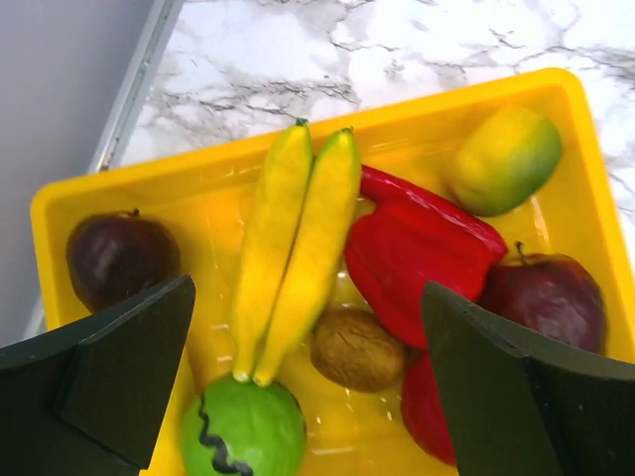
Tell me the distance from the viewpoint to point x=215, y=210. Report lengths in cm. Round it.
The camera sees point x=215, y=210 at a depth of 31cm.
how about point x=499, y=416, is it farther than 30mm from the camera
yes
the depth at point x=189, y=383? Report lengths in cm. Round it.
In this image, the depth of point x=189, y=383 is roughly 28cm.
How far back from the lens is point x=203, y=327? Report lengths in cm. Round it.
Point x=203, y=327 is at a depth of 31cm.
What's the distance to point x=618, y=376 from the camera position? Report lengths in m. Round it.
Looking through the camera, point x=618, y=376 is about 0.06m away.
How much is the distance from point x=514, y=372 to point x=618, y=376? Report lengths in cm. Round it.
A straight line from point x=514, y=372 to point x=618, y=376 would be 2cm long.
